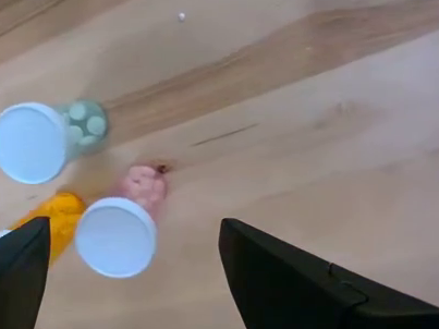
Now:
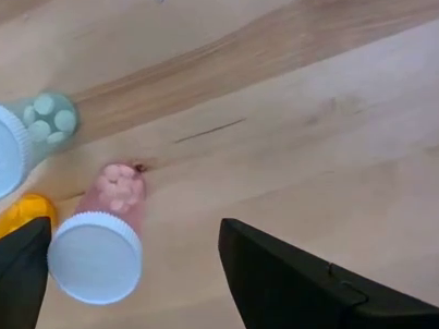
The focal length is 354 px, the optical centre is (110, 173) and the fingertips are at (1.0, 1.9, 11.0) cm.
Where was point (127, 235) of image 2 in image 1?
[144, 218]
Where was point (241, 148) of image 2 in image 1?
[254, 151]
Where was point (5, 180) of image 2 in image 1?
[50, 167]
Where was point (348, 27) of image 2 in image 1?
[350, 41]
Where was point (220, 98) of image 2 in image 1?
[235, 105]
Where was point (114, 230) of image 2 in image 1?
[134, 213]
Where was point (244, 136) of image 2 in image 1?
[257, 139]
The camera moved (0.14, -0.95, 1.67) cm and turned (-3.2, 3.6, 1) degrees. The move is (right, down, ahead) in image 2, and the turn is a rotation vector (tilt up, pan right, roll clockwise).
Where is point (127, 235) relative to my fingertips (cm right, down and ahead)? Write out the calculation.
In image 1: (144, 218)
Lens distortion: small
With the camera's turn undone = (144, 218) rotated by (3.2, -3.6, -1) degrees = (122, 197)
Shift in y = 197 - 235 = -38 px
Pixels from centre = 197 - 173 = 24 px
Depth = (focal length * move down - pixels from centre * move ahead) / shift = (354 * (-0.95) - 24 * 1.67) / (-38) = (-336.3 - 40.08) / (-38) = -376.38 / (-38) = 9.9 cm
Right of the camera = (x - centre x) * depth / focal length = (127 - 110) * 9.9 / 354 = 0.5 cm
Down from the camera = (y - centre y) * depth / focal length = (235 - 173) * 9.9 / 354 = 1.7 cm
Offset = (right, down, depth) - fingertips = (0.5, 1.7, 9.9) - (1.0, 1.9, 11.0) = (-0.5, -0.2, -1.1) cm
Between the fingers? yes
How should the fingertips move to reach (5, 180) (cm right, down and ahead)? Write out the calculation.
In image 1: (50, 167)
Lens distortion: small
With the camera's turn undone = (50, 167) rotated by (3.2, -3.6, -1) degrees = (26, 148)
Shift in y = 148 - 180 = -32 px
Pixels from centre = 148 - 173 = -25 px
Depth = (focal length * move down - pixels from centre * move ahead) / shift = (354 * (-0.95) - (-25) * 1.67) / (-32) = (-336.3 - (-41.75)) / (-32) = -294.55 / (-32) = 9.2 cm
Right of the camera = (x - centre x) * depth / focal length = (5 - 110) * 9.2 / 354 = -2.7 cm
Down from the camera = (y - centre y) * depth / focal length = (180 - 173) * 9.2 / 354 = 0.2 cm
Offset = (right, down, depth) - fingertips = (-2.7, 0.2, 9.2) - (1.0, 1.9, 11.0) = (-3.7, -1.7, -1.8) cm
Between the fingers? no
